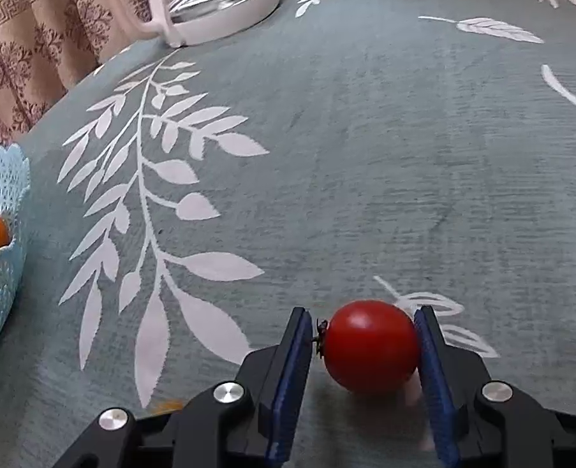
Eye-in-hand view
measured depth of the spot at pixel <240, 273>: 17.1 cm
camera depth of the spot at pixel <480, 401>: 6.7 cm
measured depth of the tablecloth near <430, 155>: 18.5 cm
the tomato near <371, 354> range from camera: 10.2 cm
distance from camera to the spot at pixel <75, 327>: 17.6 cm
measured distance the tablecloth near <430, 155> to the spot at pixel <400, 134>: 2.4 cm
